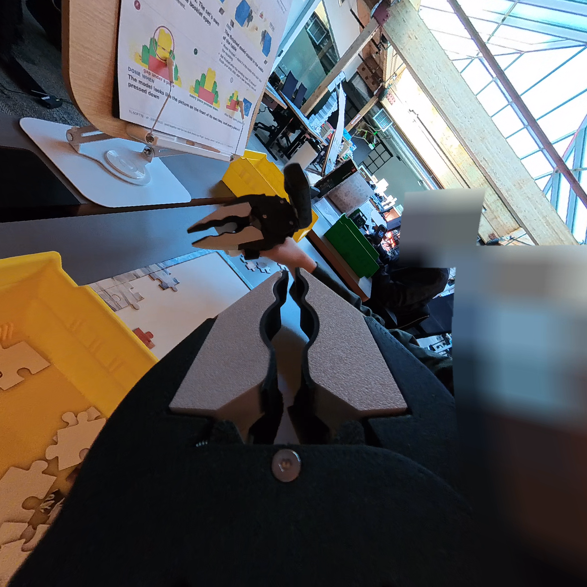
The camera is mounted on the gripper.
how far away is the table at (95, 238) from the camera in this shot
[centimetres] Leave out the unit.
33.9

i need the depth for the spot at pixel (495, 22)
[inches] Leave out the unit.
177.4

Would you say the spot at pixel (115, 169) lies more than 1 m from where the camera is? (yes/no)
No.

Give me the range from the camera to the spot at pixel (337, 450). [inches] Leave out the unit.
2.1

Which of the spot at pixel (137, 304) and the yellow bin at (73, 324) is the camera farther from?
spot at pixel (137, 304)

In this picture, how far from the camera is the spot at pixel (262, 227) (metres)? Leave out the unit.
0.390

